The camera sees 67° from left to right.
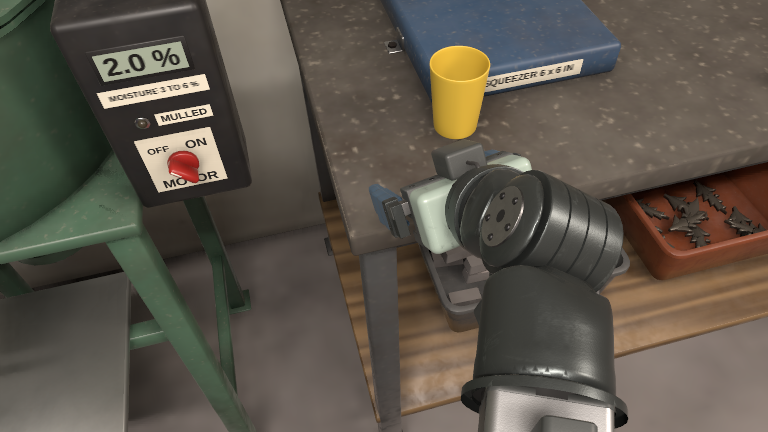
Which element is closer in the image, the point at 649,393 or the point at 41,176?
the point at 41,176

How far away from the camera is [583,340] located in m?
0.29

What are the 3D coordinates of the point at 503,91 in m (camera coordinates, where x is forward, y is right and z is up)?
(0.826, 0.169, 0.176)

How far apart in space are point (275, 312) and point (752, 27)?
1.25m

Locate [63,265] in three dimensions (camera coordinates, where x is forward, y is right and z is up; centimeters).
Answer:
(164.8, -90.3, -13.9)

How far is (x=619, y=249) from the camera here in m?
0.33

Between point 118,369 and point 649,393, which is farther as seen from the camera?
point 649,393

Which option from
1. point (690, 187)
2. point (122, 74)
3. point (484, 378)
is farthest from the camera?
point (690, 187)

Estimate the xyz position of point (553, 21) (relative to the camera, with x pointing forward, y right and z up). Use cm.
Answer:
(85.8, 24.8, 28.5)

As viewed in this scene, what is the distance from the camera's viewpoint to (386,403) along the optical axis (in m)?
1.12

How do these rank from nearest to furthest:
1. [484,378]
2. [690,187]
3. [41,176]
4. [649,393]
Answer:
[484,378] → [41,176] → [649,393] → [690,187]

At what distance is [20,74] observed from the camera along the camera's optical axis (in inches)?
24.25

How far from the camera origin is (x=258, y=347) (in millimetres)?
1542

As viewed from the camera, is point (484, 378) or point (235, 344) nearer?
point (484, 378)

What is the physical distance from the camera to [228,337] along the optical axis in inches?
50.74

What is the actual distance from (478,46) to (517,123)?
0.13 m

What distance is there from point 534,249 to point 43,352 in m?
0.82

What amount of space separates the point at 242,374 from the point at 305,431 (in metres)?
0.23

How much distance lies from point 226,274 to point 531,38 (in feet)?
3.25

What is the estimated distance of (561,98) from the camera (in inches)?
32.35

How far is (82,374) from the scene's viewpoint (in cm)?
84.1

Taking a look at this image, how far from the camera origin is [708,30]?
91.6cm

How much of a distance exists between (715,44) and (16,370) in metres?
1.15
